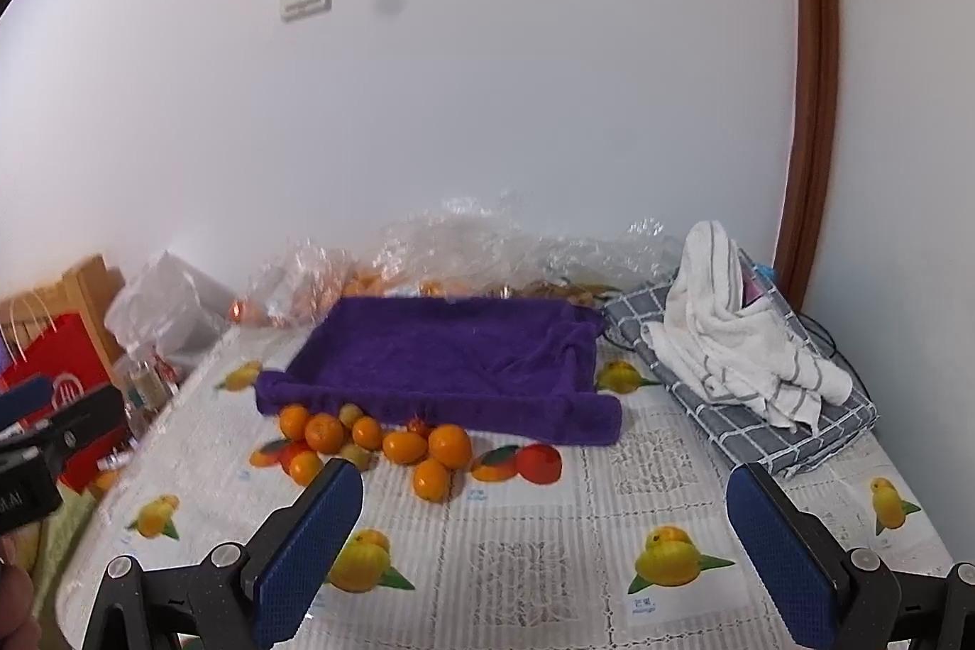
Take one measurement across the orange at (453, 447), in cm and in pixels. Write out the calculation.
Actual span ≈ 4.2 cm
Endpoints: (431, 432), (470, 459)
Span in the image = √((470 − 431)² + (459 − 432)²) = 47 px
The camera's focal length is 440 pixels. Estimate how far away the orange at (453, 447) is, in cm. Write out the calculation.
Depth = focal length × actual span ÷ span in the image = 440 × 4.2 ÷ 47 = 39.3 cm
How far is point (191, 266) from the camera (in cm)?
66.7
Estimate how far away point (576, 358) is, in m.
0.48
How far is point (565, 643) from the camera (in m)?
0.25
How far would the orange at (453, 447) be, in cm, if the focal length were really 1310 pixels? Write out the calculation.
Depth = focal length × actual span ÷ span in the image = 1310 × 4.2 ÷ 47 = 117.1 cm
